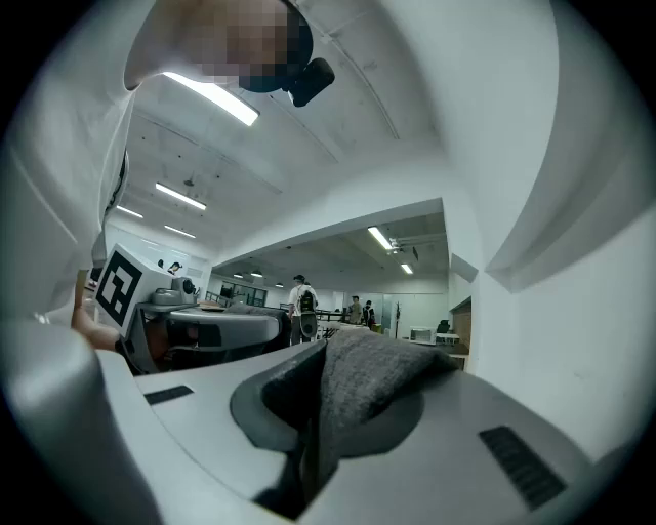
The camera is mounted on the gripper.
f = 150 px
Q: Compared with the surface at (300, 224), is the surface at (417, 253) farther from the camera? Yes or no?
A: yes
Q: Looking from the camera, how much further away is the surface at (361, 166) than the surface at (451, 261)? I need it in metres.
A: about 0.84 metres
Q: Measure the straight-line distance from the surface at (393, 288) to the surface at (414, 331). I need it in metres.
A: about 3.82 metres
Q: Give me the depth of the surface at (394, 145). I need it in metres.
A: about 1.60 metres
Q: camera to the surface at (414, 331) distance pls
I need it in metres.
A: about 2.34 metres
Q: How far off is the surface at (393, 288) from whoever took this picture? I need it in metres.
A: about 5.99 metres
